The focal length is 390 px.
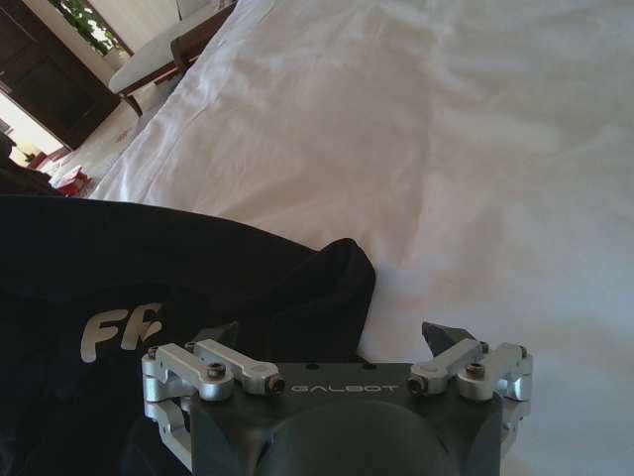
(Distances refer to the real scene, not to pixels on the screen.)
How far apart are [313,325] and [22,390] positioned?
0.241 m

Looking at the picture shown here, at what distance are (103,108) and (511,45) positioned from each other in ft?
16.799

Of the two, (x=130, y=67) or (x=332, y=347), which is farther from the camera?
(x=130, y=67)

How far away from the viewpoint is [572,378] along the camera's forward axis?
0.181m

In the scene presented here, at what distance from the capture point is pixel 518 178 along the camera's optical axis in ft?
0.865

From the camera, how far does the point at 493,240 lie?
0.243 meters

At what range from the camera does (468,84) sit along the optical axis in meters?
0.358

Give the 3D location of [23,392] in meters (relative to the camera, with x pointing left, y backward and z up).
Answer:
(0.227, -0.302, -0.120)

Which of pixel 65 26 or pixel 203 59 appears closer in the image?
pixel 203 59

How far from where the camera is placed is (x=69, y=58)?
422.5 cm

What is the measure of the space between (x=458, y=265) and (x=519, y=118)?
0.463ft

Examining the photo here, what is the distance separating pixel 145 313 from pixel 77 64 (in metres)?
5.084

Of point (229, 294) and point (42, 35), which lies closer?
point (229, 294)

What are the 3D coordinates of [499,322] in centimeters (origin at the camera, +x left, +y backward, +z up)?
(-10.4, -21.3, -4.6)

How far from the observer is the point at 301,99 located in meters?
0.494

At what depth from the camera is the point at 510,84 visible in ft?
1.078

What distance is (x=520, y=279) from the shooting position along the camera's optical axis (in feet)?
0.723

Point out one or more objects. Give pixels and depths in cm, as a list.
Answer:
- dark fabric [199, 289]: 31.2 cm
- white chest lettering [91, 335]: 32.7 cm
